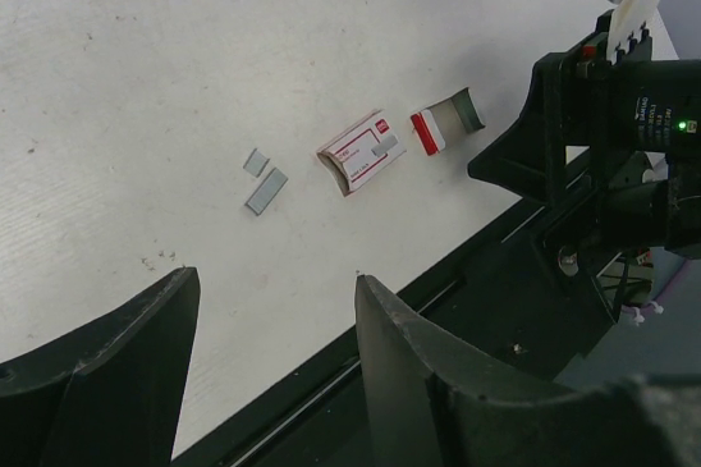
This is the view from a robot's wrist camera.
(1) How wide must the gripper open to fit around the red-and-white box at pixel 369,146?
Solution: 1.6in
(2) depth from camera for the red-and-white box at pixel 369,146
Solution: 15.5in
